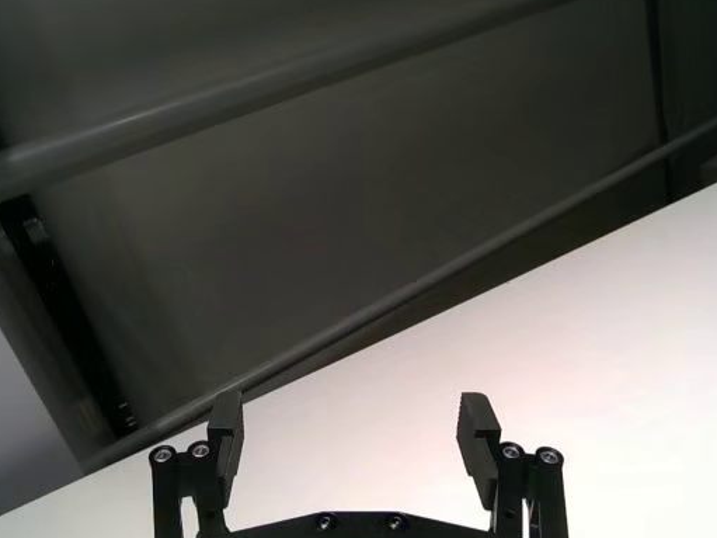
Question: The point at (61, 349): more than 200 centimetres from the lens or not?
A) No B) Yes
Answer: A) No

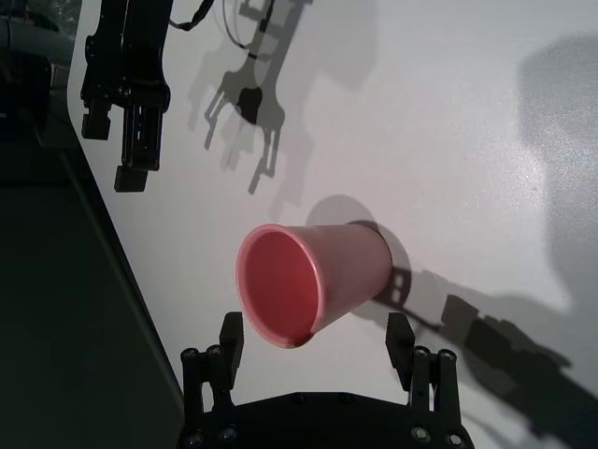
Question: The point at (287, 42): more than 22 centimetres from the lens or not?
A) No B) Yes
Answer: B) Yes

